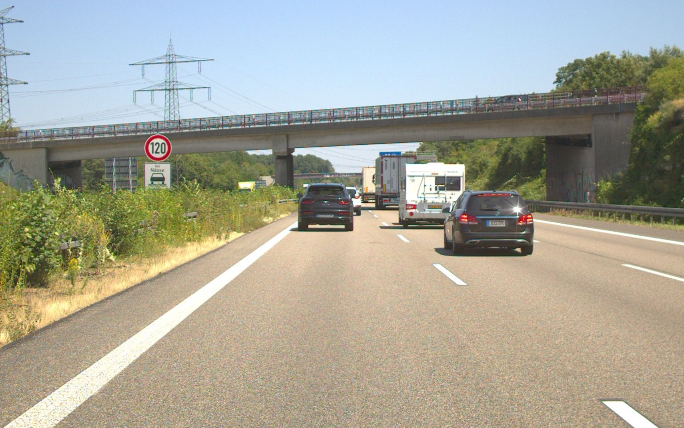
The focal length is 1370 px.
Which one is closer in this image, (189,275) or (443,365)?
(443,365)

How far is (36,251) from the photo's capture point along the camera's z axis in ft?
64.7

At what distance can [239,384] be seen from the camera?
10630mm

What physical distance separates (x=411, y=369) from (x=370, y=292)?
8.25 meters

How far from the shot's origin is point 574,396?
10.0 metres

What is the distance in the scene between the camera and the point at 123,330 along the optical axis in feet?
47.9

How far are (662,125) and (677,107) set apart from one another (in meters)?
4.49

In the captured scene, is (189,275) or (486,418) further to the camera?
(189,275)

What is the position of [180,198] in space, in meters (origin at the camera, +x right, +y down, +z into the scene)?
(-4.44, -0.43, 37.76)

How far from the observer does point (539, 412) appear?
9.36m

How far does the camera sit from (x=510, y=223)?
1162 inches

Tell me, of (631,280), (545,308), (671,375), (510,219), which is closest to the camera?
(671,375)

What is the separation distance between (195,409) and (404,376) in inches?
87.6

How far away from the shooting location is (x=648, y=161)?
7414cm

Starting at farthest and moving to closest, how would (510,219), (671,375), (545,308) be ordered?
1. (510,219)
2. (545,308)
3. (671,375)

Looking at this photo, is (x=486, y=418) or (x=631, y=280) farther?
(x=631, y=280)

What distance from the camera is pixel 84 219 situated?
76.3ft

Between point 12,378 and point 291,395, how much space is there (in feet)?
7.79

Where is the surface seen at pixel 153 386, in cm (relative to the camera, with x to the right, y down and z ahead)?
(-143, 130, 1047)

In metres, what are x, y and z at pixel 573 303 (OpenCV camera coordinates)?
(3.07, 1.18, 18.19)

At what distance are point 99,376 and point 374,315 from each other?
5884 millimetres

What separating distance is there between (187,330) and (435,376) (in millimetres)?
4301

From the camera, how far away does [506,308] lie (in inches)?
688
